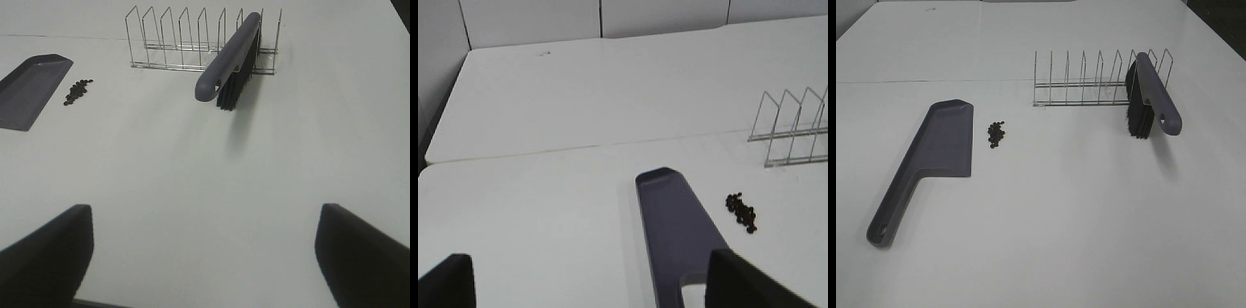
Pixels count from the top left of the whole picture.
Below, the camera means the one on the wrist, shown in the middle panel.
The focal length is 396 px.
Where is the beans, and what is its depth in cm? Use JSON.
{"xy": [742, 212], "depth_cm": 53.8}
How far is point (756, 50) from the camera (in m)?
0.909
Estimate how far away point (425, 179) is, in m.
0.634
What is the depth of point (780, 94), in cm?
76.2
